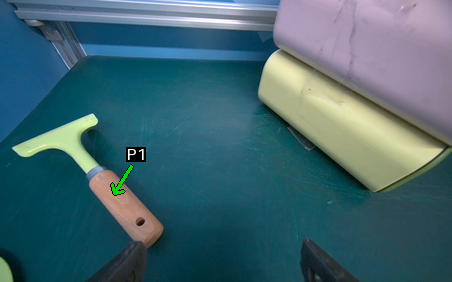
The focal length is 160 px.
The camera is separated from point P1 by 14.0 centimeters.
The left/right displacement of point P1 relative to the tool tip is 9.7 centimeters to the left.
